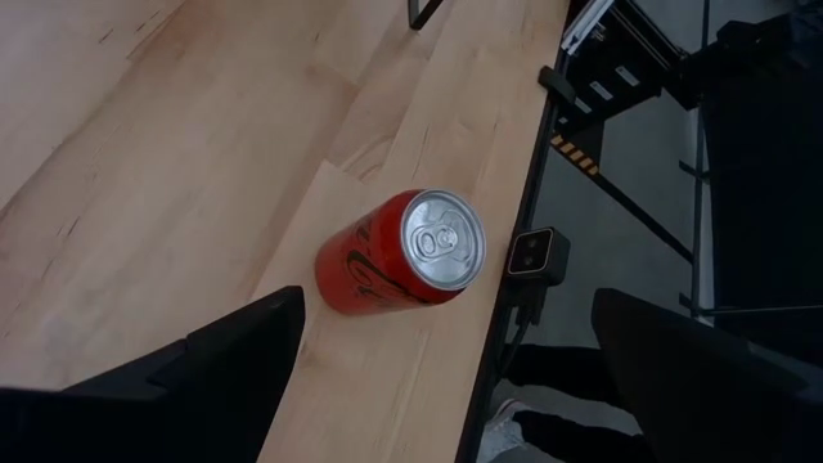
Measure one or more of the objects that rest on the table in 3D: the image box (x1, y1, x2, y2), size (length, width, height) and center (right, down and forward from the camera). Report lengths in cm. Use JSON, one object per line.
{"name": "red soda can", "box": [315, 190, 486, 315], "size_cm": [5.9, 5.8, 12.4], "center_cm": [-1.8, 2.1, 26.6]}

